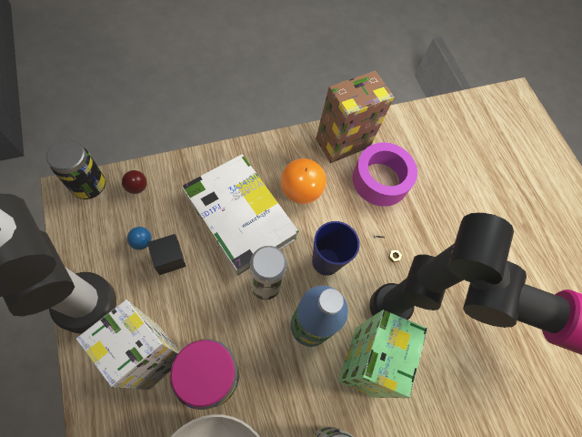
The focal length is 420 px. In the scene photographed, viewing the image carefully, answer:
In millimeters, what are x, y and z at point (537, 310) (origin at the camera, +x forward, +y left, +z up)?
(433, -258, -96)

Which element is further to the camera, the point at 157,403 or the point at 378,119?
the point at 378,119

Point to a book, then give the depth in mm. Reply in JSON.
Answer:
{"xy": [239, 212], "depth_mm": 728}

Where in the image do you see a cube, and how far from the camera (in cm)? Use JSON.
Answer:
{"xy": [166, 254], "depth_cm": 67.6}

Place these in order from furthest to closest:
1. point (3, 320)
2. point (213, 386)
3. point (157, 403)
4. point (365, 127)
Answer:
point (3, 320) → point (365, 127) → point (157, 403) → point (213, 386)

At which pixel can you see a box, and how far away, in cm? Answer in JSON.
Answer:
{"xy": [129, 348], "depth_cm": 47.8}

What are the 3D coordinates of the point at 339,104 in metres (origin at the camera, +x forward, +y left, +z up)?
(0.692, -0.081, 0.190)

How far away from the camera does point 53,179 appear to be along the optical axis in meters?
0.76

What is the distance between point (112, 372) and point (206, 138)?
4.582 ft

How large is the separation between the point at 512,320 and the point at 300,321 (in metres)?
0.26

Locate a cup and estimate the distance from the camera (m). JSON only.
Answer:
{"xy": [334, 247], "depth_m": 0.736}

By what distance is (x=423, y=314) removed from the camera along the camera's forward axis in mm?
722

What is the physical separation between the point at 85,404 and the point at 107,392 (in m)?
0.03

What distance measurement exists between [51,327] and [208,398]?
1.14 m

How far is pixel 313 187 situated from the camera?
726 millimetres

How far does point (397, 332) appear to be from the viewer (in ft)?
1.80

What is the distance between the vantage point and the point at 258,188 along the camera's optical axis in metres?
0.75

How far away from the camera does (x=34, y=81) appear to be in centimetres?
179.2

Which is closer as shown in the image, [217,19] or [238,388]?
[238,388]

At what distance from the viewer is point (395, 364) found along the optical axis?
532mm

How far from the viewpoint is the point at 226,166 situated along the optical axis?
0.76 metres
